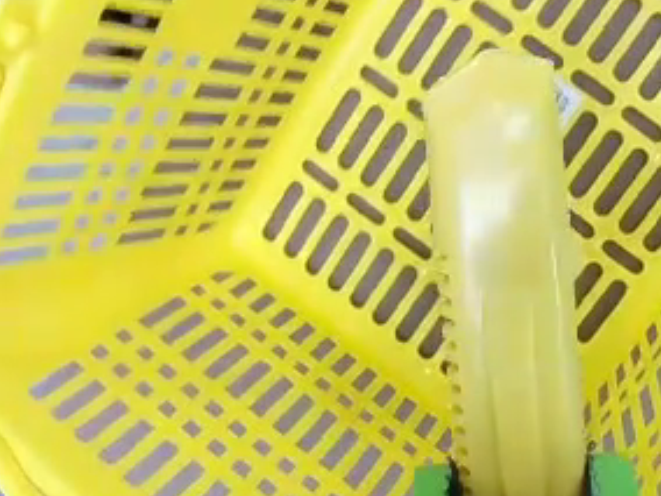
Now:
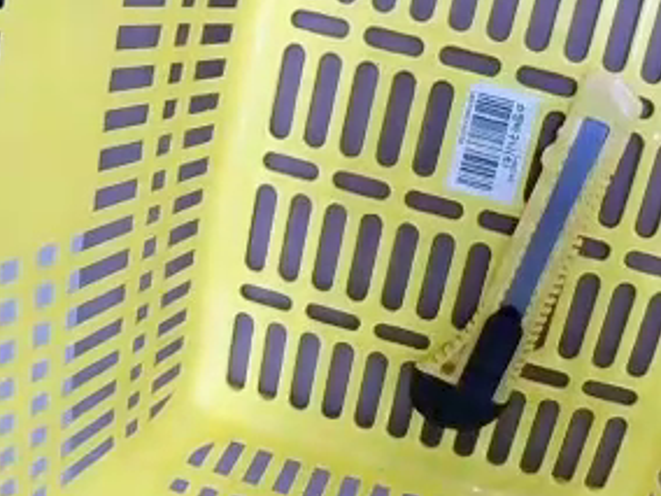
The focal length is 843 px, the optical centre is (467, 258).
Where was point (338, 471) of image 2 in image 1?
[322, 331]
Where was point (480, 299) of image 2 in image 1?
hidden
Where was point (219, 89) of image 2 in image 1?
[351, 2]
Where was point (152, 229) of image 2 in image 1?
[263, 83]
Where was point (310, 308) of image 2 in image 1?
[351, 196]
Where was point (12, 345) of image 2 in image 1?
[139, 113]
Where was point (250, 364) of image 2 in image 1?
[286, 224]
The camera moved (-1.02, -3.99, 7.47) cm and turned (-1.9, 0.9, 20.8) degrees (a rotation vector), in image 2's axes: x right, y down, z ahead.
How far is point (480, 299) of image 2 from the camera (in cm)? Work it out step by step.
Match in image 1: hidden, so can't triangulate
Depth ≈ 31.3 cm
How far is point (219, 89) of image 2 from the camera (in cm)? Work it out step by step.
Match in image 1: (351, 2)
Lens distortion: too large to triangulate
Depth ≈ 28.5 cm
